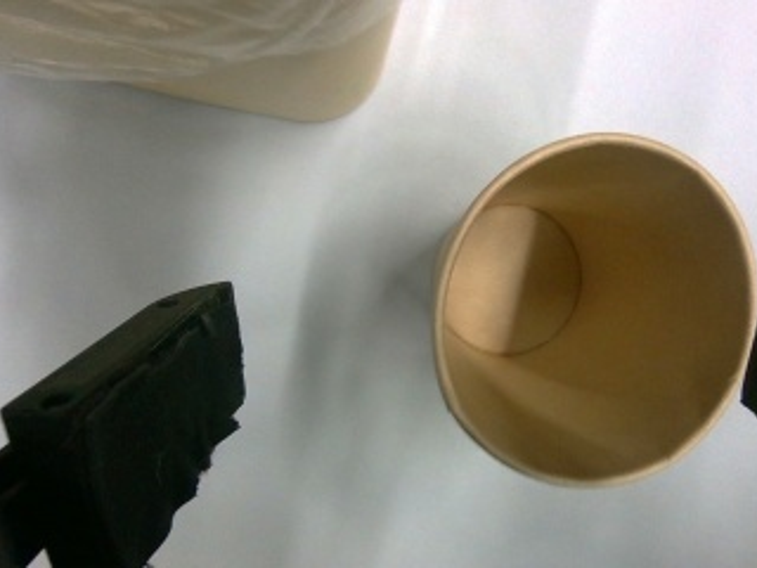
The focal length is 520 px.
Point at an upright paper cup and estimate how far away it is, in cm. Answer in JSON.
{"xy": [599, 304], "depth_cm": 17.3}
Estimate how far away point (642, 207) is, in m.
0.13
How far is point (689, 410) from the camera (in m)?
0.12
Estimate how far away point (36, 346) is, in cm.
16.7
